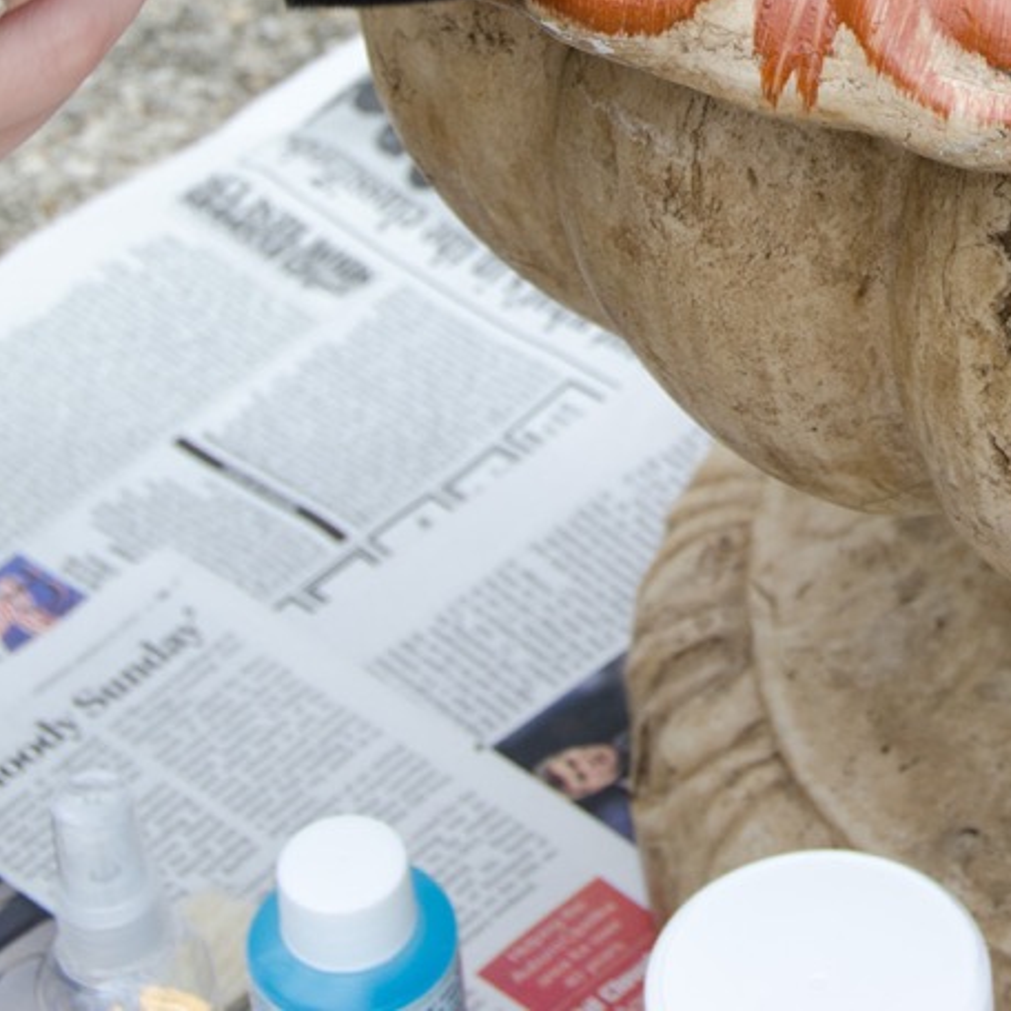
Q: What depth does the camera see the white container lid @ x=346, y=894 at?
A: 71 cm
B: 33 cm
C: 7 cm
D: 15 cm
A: A
